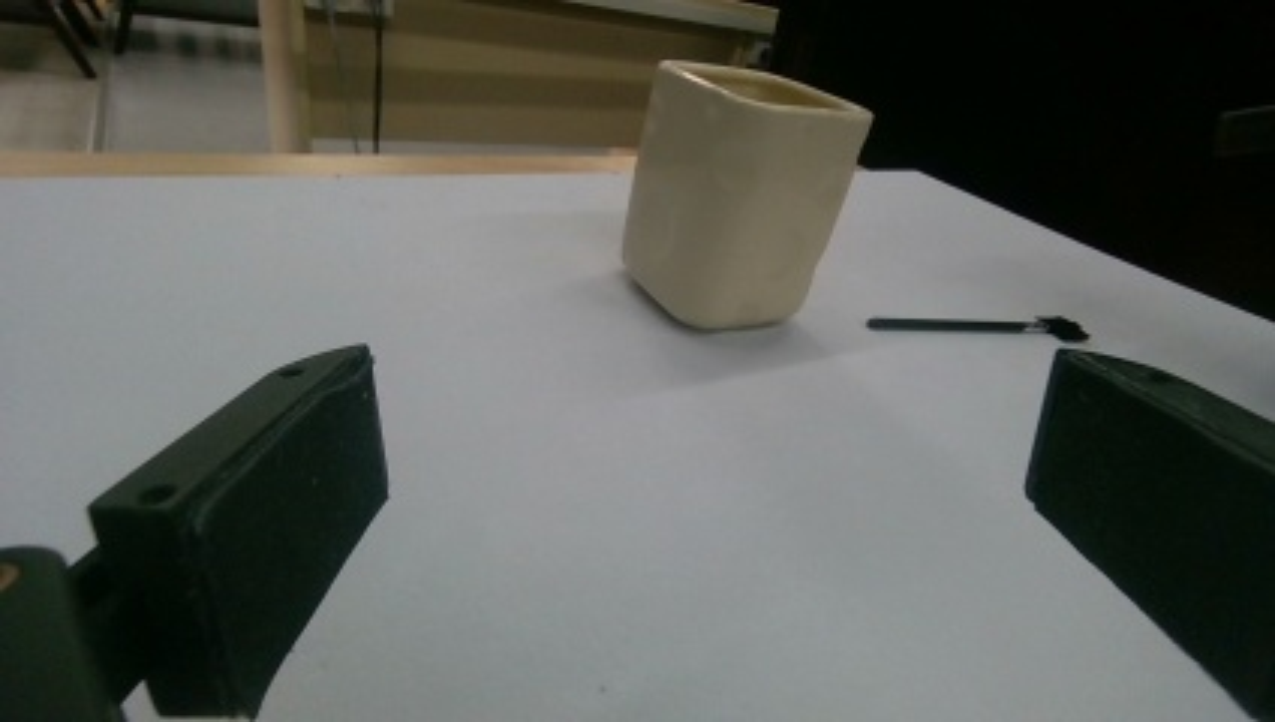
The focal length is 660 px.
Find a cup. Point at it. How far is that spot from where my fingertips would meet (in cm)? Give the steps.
Where the fingertips would meet: pixel (695, 372), depth ≈ 11.2 cm
Cup: pixel (756, 139), depth ≈ 26.2 cm
Ahead = object depth - fingertip depth = 26.2 - 11.2 = 15.0 cm
Right of the fingertips ≈ 3.8 cm
Down from the fingertips ≈ -9.1 cm
Straight-line distance = √(ahead² + right² + down²) = √(15.0² + 3.8² + (-9.1)²) = 18.0 cm
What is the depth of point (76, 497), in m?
0.179
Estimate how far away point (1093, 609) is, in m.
0.218
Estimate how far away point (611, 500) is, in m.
0.217
